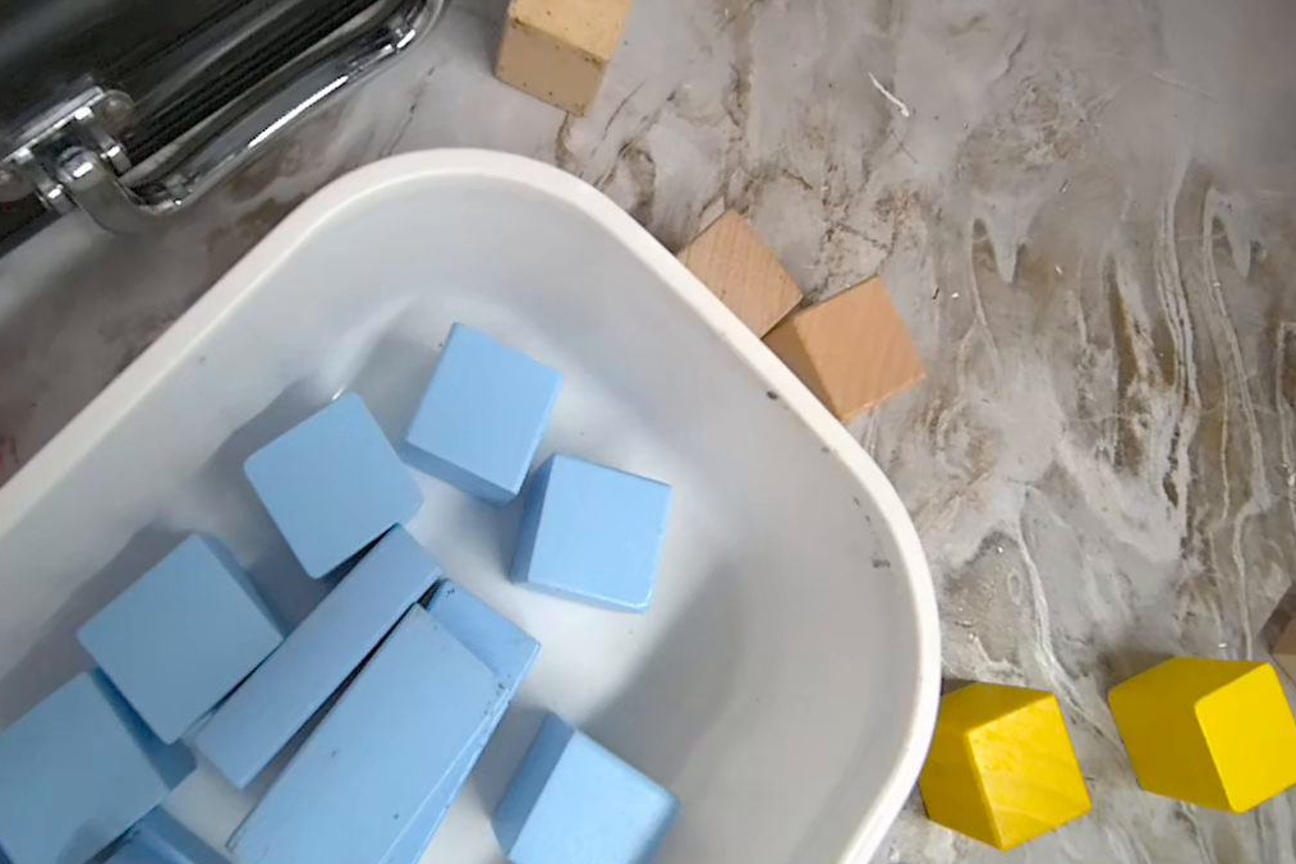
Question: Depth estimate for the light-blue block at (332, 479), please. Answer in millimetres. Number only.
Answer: 193

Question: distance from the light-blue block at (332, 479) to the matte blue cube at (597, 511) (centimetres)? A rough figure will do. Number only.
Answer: 6

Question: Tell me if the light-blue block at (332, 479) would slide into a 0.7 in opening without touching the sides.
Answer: No

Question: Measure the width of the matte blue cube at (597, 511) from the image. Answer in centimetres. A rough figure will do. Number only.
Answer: 3

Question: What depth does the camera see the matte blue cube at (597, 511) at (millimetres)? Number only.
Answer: 205

